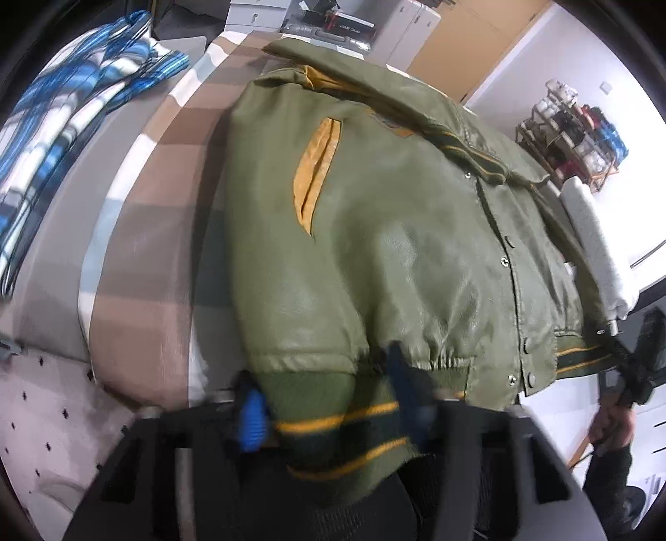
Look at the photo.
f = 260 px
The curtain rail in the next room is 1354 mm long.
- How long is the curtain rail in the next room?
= 1354 mm
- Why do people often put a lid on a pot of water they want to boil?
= A lid traps heat and steam, so the water boils sooner.
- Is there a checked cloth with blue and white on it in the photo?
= Yes, there is.
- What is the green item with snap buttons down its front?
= It is a green jacket with striped ribbed cuffs.
- How far does the spot at x=334, y=151 lie from the point of view of this shot? Report lengths in meters.
= 0.17
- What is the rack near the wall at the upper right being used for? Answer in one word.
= Storage
